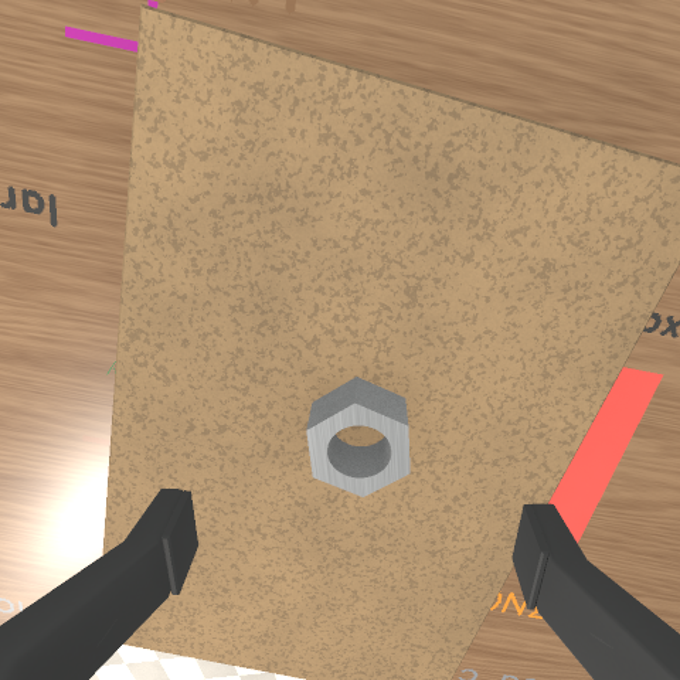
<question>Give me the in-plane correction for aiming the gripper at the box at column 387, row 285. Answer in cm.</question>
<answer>0.8 cm right, then 4.5 cm up</answer>
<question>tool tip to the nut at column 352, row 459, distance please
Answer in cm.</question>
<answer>4.8 cm</answer>
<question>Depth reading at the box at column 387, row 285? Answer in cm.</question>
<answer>15.8 cm</answer>
